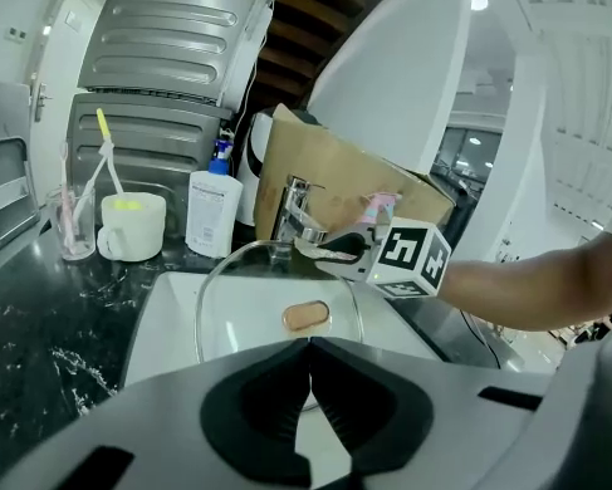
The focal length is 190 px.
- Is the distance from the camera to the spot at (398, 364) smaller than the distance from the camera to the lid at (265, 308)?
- yep
